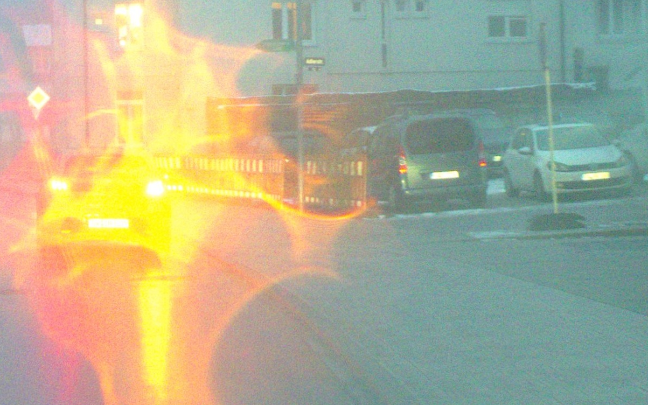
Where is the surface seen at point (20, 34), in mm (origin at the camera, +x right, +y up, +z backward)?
(-10634, 5835, -64408)

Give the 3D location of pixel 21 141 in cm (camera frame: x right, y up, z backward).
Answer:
(-1065, 214, -6472)

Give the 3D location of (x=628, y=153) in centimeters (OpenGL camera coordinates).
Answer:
(560, 90, -3406)

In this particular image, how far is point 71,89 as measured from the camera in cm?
6478

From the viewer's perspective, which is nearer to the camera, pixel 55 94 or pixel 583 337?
pixel 583 337

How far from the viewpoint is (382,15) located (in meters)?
56.6

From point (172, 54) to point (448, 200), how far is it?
23.1m

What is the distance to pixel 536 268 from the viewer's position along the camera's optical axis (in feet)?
64.0

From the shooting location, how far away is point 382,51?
186 feet

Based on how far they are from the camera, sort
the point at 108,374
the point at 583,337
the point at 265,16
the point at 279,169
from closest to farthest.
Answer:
the point at 583,337
the point at 108,374
the point at 279,169
the point at 265,16

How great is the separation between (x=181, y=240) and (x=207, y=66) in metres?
32.0

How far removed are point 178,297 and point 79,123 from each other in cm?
4227

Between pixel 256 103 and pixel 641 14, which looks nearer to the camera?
pixel 256 103

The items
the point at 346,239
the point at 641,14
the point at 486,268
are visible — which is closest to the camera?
the point at 486,268

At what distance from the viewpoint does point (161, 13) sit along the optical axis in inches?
2184

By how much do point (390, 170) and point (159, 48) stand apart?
22.9 meters

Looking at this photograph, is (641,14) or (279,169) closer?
(279,169)

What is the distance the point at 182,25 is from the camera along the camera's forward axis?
5554cm

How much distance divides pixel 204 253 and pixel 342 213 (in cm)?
1045

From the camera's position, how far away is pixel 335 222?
33.4m

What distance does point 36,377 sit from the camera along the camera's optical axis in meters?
11.8

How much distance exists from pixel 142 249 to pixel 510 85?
116ft

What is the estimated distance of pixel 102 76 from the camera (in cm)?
6493
